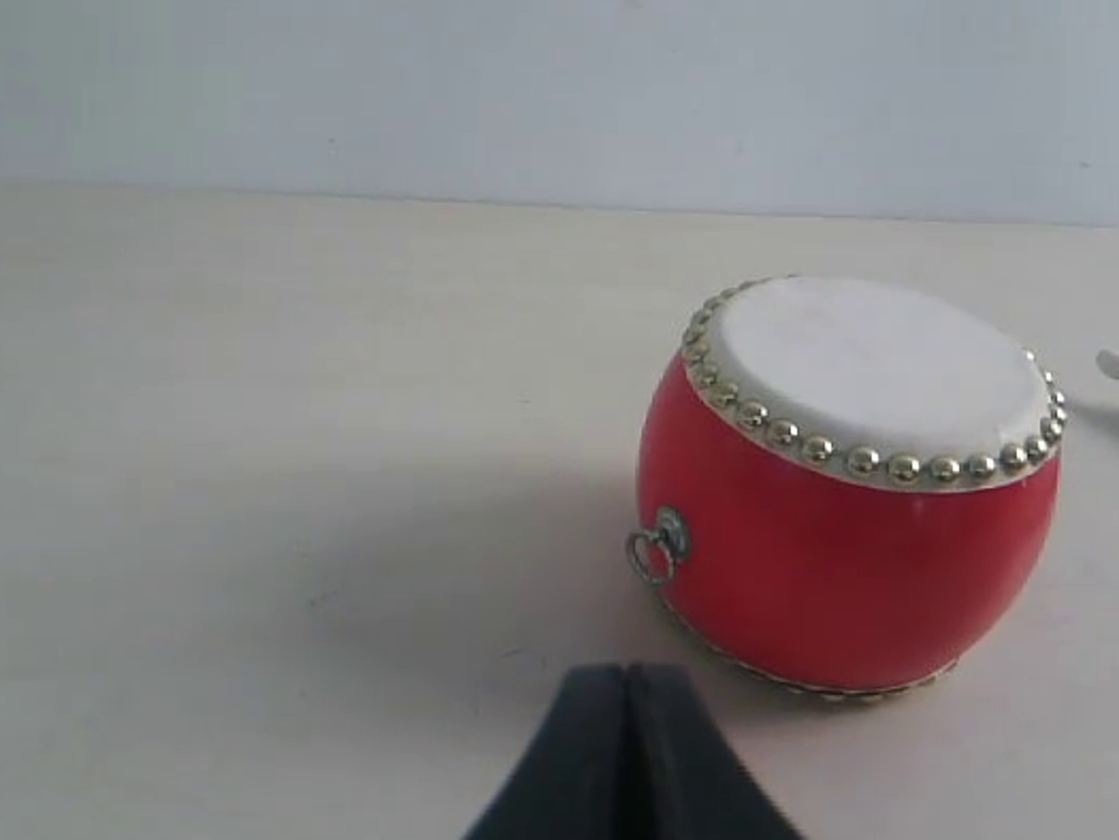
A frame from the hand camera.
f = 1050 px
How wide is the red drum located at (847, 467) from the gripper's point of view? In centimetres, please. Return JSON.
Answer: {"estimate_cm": 13.1}
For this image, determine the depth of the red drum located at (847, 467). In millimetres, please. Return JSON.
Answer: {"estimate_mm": 293}
